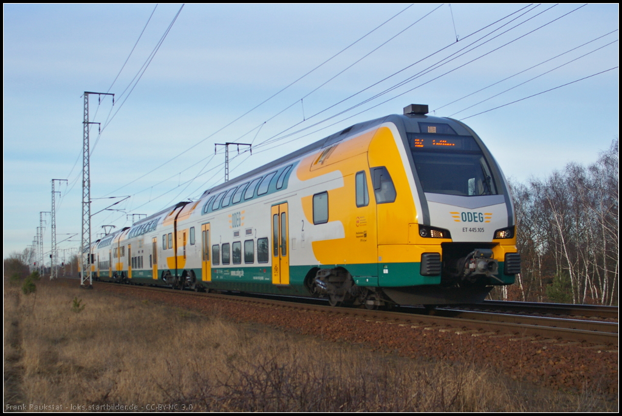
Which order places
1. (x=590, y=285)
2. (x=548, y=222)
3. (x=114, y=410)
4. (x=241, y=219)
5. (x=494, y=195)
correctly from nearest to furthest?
(x=114, y=410) < (x=494, y=195) < (x=241, y=219) < (x=590, y=285) < (x=548, y=222)

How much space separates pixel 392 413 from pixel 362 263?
20.5 feet

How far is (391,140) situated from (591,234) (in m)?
30.9

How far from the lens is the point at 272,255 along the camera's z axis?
1456cm

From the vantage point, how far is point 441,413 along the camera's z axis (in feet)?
13.7

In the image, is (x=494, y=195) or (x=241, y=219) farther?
(x=241, y=219)

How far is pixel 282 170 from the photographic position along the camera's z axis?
14945mm

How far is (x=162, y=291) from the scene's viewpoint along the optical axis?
2480cm

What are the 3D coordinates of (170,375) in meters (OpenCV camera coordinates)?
(-1.70, 2.02, 6.40)

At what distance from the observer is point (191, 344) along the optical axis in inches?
363

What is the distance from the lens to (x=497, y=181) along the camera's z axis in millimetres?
10266

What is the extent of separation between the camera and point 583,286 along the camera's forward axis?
35.6 m

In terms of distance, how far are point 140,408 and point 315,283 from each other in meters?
7.75

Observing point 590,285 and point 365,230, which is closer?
point 365,230

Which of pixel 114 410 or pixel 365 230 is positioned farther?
pixel 365 230

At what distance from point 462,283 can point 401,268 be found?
138 centimetres

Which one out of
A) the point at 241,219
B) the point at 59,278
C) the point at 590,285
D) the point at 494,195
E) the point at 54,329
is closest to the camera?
the point at 494,195

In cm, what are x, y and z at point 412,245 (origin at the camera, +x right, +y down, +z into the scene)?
(178, 66, 930)

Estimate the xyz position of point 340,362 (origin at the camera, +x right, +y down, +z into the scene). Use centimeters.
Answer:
(36, 189, 646)

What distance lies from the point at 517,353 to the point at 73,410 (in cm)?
521

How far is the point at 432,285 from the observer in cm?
1002

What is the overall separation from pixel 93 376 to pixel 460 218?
257 inches

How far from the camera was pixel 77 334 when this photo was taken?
11375 millimetres
